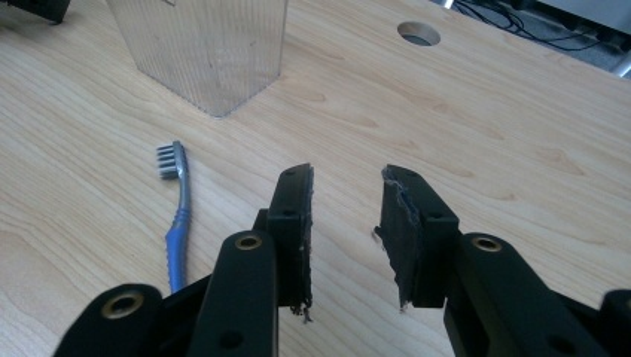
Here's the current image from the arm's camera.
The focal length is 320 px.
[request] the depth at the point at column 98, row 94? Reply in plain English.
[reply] It's 25.3 centimeters away.
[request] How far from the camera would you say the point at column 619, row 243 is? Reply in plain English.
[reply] Looks like 23.1 centimeters.
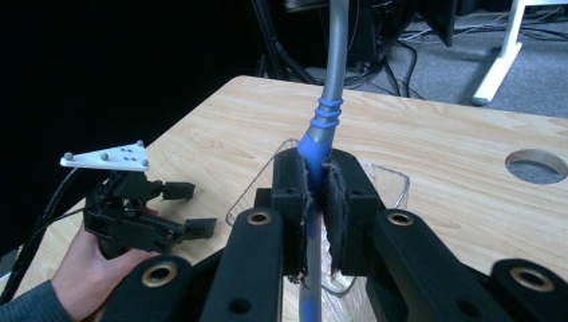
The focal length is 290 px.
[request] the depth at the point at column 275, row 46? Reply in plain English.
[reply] It's 144.6 centimeters away.
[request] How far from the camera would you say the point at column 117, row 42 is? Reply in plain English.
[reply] Looks like 93.5 centimeters.
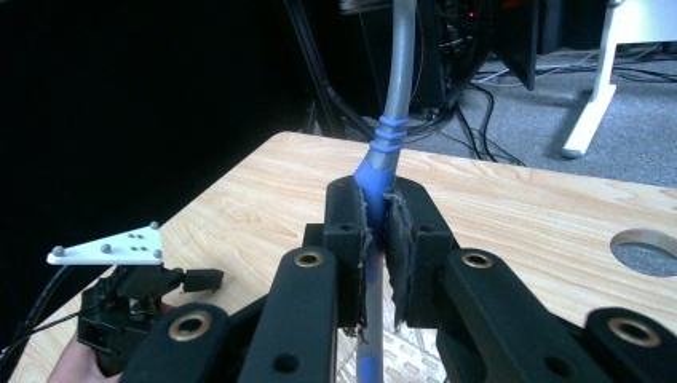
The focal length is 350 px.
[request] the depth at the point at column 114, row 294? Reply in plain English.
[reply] It's 27.7 centimeters away.
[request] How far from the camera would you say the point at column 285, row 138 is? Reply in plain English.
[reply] Looks like 63.6 centimeters.
